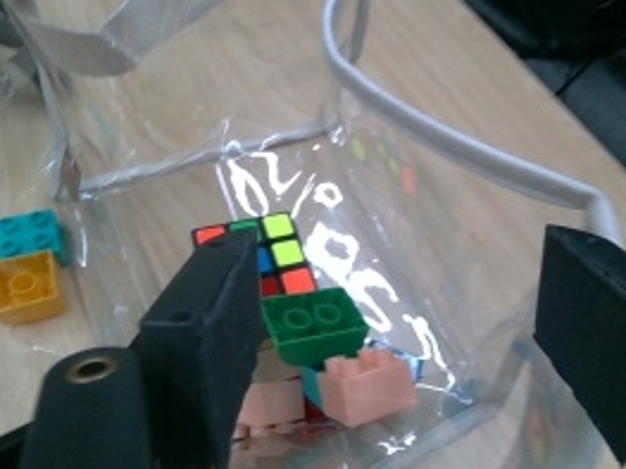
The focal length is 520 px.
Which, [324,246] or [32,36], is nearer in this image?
[32,36]

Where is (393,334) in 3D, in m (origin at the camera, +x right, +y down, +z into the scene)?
(0.052, 0.063, 0.325)

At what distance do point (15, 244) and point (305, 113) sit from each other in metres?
0.225

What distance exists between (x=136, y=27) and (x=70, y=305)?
16.9 centimetres

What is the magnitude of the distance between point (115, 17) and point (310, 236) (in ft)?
0.622

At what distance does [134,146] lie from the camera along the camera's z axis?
38.1 cm

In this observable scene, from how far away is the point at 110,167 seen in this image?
368 mm

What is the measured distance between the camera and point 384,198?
38.5 centimetres

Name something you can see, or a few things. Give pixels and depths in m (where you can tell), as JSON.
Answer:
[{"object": "pink brick", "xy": [370, 384], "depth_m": 0.210}, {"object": "colour cube", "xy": [263, 253]}, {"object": "green brick", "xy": [315, 324], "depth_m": 0.252}]

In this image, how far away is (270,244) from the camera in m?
0.283

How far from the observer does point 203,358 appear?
0.069m

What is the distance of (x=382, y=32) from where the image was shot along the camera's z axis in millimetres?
496

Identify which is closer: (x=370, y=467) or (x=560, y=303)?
(x=560, y=303)

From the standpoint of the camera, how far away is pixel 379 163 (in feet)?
1.323

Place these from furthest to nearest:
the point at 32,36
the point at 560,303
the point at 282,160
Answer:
1. the point at 282,160
2. the point at 32,36
3. the point at 560,303

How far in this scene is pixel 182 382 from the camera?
0.069m

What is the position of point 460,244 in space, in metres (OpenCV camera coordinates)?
(0.108, 0.007, 0.371)

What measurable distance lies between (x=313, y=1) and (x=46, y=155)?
11.36 inches
